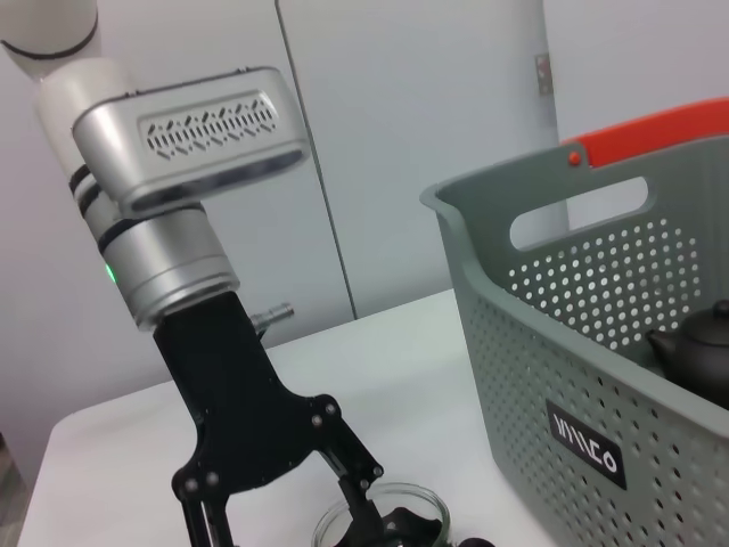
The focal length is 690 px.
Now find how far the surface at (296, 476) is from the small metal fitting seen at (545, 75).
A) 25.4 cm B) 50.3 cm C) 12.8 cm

B

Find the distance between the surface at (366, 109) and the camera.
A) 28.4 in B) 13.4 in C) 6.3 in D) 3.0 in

A

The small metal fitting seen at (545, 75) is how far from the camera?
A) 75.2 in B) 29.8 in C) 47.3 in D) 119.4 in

B

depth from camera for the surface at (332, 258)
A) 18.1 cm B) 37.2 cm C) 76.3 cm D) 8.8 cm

C

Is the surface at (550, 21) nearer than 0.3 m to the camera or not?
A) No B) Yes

A

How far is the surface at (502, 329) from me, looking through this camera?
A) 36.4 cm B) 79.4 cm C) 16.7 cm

A

